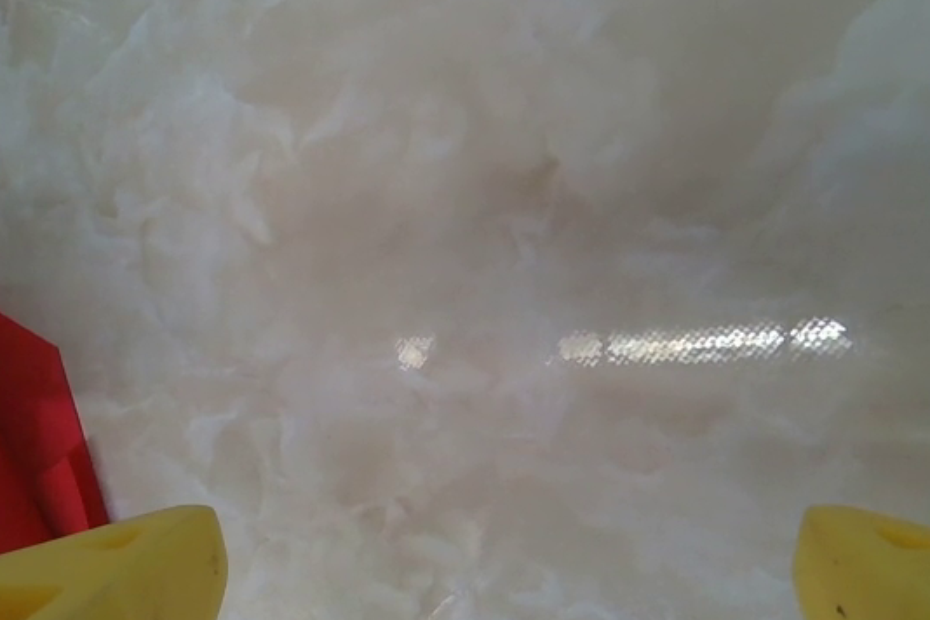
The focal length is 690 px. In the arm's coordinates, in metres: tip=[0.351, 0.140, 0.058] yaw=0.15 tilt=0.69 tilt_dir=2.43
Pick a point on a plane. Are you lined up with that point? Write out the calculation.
Plane: pixel (2, 431)
Spot straight below the gripper: (630, 468)
Gap right in the image: about -0.231 m
Gap up in the image: about -0.010 m (measured in the arm's xy plane; from this camera angle, the point appears above the landing spot)
Image right, in the arm's axes = (cos(yaw), sin(yaw)) = (cos(0.15), sin(0.15)) = (0.989, 0.149)
Image up, in the arm's axes = (-sin(yaw), cos(yaw)) = (-0.149, 0.989)
Move = gap right * image right + gap up * image up = -0.231 * (0.989, 0.149) + (-0.010) * (-0.149, 0.989) = (-0.227, -0.044) m
Goal = tip + move = (0.351, 0.140) + (-0.227, -0.044) = (0.124, 0.096) m
Length of the move = sqrt((-0.227)^2 + (-0.044)^2) = 0.231 m
Lined up (within 0.02 m)? 0.231 >= 0.02, so no
